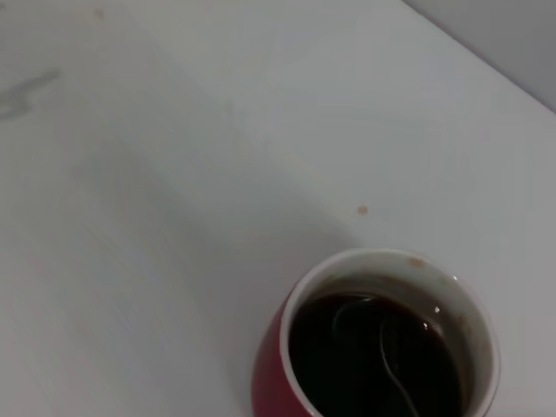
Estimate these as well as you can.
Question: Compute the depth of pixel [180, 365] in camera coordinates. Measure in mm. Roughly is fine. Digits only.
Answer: 308

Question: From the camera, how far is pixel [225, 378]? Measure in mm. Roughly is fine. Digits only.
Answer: 307

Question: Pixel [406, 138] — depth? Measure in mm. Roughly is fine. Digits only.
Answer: 393

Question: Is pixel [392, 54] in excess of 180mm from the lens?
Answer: Yes

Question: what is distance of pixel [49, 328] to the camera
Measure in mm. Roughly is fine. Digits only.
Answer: 312

